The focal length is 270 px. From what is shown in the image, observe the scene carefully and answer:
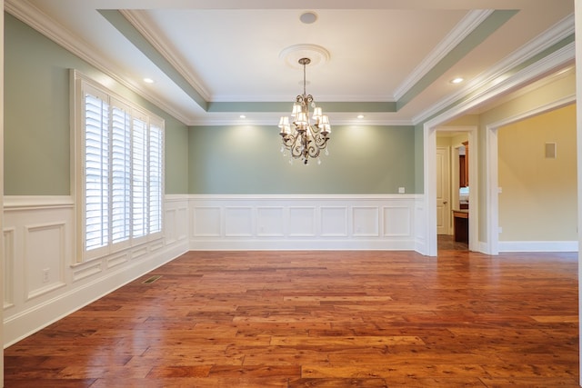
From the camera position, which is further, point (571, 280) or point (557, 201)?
point (557, 201)

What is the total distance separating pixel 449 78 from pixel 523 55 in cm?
80

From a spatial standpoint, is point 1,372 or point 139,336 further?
point 139,336

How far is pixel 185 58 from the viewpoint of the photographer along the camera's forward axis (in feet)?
11.6

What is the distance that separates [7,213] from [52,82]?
1.22 meters

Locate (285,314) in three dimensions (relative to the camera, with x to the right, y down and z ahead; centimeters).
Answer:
(-6, 115, 258)

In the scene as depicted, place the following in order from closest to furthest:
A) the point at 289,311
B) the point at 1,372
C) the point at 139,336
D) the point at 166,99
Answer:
the point at 1,372
the point at 139,336
the point at 289,311
the point at 166,99

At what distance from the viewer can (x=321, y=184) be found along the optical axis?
18.2ft

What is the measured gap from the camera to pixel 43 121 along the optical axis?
236 cm

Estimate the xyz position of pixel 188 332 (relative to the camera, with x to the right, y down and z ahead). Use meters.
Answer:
(-0.86, 1.16, 2.27)

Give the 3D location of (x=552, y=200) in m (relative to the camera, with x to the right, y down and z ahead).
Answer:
(4.99, 0.12, 5.16)

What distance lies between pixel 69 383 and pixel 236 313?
4.14ft

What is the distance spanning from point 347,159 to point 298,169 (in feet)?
3.38

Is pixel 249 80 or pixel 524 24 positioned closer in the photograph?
pixel 524 24

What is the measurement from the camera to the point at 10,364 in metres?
1.82

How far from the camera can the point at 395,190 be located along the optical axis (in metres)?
5.55

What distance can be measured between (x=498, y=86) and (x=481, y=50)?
27.7 inches

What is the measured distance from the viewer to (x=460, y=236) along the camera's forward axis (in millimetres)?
6465

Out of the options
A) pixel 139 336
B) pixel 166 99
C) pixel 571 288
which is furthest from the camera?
pixel 166 99

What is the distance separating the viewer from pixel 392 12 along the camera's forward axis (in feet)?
8.57

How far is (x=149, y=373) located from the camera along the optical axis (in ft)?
5.76

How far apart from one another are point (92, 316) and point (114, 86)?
2.54 metres

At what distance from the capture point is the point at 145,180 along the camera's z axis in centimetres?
385
